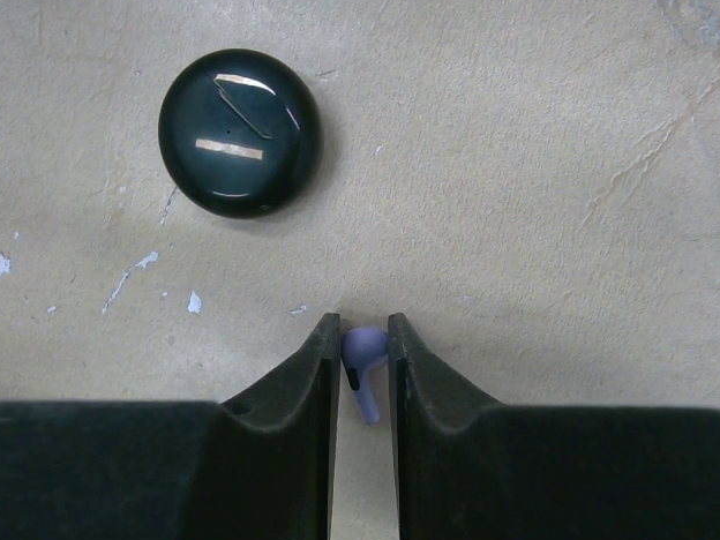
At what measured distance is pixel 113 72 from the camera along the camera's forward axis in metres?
0.151

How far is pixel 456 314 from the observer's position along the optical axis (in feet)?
0.493

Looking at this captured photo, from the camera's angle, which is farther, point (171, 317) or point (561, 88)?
point (171, 317)

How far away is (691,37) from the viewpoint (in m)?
0.133

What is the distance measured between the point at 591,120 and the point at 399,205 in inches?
2.56

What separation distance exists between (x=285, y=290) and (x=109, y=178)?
0.234 feet

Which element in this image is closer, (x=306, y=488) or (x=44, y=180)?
(x=306, y=488)

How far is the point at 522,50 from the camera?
0.138m

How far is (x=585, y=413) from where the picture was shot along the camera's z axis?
34mm

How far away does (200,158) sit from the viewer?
13.1 centimetres

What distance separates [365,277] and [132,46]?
0.352ft

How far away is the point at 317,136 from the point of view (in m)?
0.134

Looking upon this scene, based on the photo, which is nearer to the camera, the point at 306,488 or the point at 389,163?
the point at 306,488

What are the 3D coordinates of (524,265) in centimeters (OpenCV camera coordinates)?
(5.4, -0.1, 14.6)

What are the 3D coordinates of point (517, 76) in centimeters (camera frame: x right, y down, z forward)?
(4.9, -6.0, 13.9)

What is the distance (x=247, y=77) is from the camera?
128 millimetres

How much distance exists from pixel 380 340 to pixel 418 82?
8.3 centimetres

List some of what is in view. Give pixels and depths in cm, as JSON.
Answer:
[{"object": "lilac earbud", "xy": [362, 360], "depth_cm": 14.4}, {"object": "tabletop", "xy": [546, 166], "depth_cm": 14.2}, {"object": "black case", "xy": [239, 132], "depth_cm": 12.9}]
